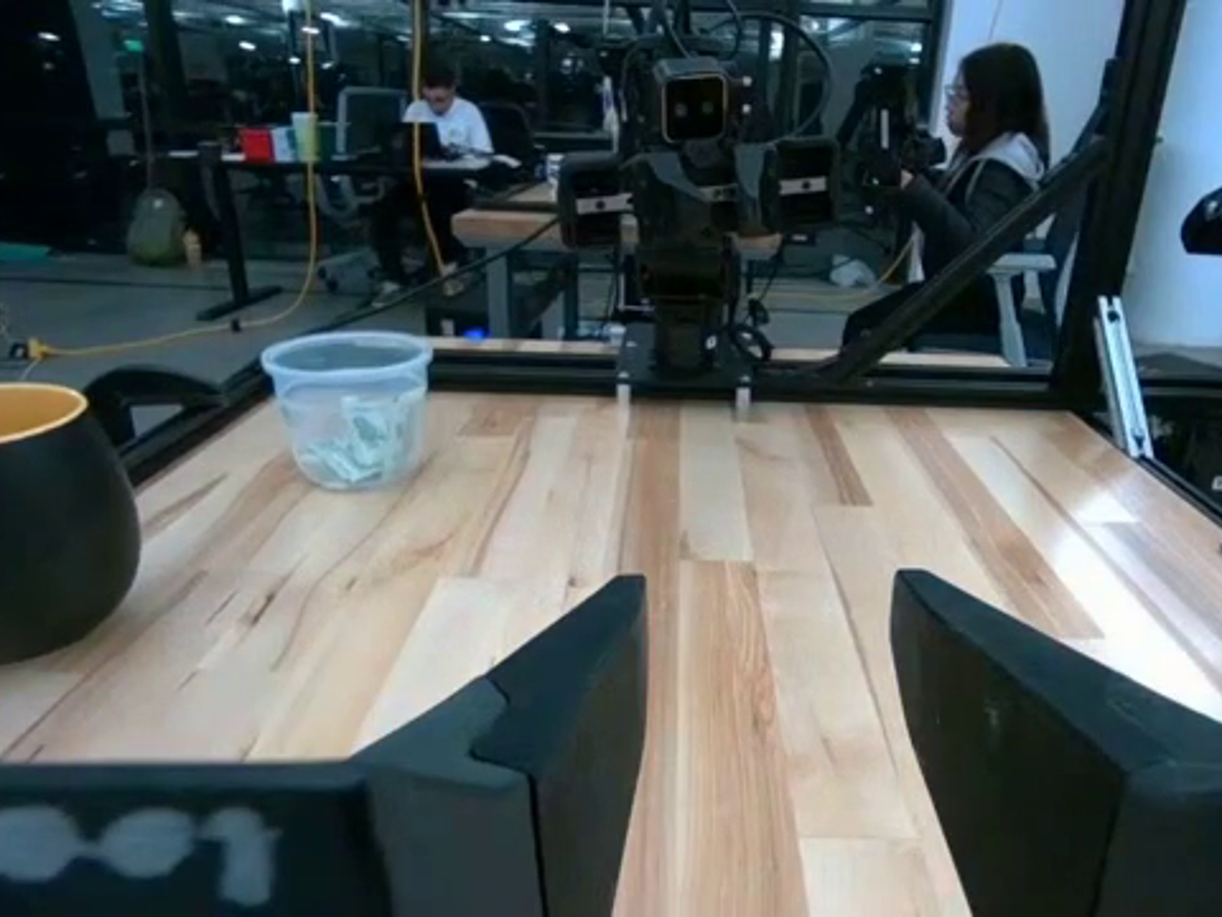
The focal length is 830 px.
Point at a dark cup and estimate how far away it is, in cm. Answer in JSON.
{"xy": [11, 510], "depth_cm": 33.5}
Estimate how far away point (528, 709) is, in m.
0.068
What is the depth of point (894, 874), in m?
0.285
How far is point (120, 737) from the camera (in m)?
0.328
